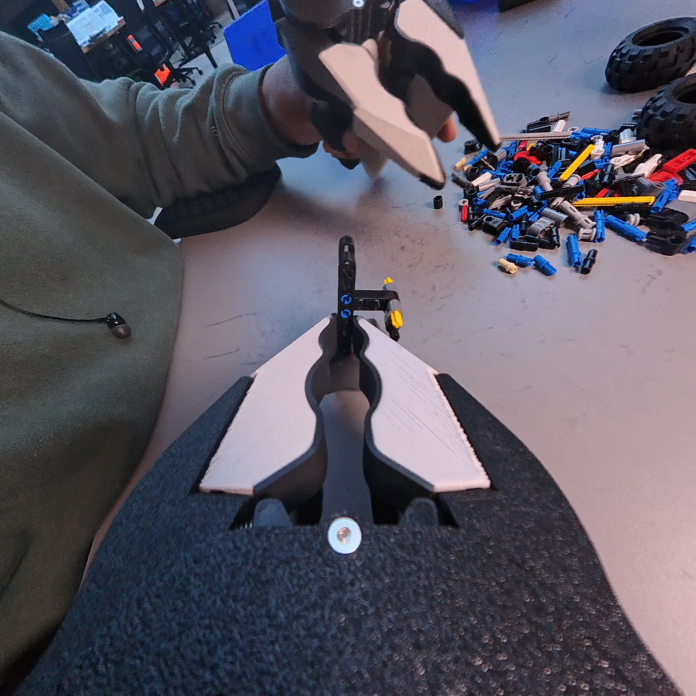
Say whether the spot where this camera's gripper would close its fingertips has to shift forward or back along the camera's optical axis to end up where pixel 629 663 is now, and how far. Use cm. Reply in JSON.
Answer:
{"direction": "back", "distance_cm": 11.1}

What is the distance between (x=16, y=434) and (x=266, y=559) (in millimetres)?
220

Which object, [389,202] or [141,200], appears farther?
[141,200]

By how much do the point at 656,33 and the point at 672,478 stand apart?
33.4 centimetres

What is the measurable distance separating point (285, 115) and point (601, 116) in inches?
10.35

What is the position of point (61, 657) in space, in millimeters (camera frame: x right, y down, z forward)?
(-41, 44, 42)

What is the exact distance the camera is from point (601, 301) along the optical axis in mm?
164

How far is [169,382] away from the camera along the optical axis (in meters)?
0.25

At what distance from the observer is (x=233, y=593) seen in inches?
1.76

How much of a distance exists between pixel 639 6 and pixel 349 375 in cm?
48.1

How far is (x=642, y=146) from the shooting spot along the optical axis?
19.1 centimetres

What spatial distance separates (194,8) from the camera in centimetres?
409.9

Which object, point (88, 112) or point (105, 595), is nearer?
point (105, 595)

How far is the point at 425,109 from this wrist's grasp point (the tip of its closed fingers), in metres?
0.16

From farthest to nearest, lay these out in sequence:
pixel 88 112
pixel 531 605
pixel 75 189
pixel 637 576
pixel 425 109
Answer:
pixel 88 112 → pixel 75 189 → pixel 425 109 → pixel 637 576 → pixel 531 605

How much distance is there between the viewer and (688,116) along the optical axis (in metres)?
0.18

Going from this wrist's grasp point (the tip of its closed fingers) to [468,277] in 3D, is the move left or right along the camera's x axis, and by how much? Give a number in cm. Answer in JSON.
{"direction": "right", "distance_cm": 8.4}

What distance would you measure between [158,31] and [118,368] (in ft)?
16.88

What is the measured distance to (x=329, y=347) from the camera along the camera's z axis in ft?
0.39

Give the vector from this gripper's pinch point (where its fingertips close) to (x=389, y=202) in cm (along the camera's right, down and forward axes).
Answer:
(3.9, -12.2, 12.1)

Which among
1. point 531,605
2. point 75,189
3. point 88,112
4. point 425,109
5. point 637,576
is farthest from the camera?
point 88,112

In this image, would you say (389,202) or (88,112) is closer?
(389,202)

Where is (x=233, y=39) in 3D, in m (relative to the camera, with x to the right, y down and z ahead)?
(-0.187, -0.505, 0.478)

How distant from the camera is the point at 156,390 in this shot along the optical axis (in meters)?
0.24

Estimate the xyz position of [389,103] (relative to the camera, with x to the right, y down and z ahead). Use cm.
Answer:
(2.3, -13.6, 16.3)

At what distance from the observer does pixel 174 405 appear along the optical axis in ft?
0.77

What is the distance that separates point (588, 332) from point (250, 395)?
0.18 metres
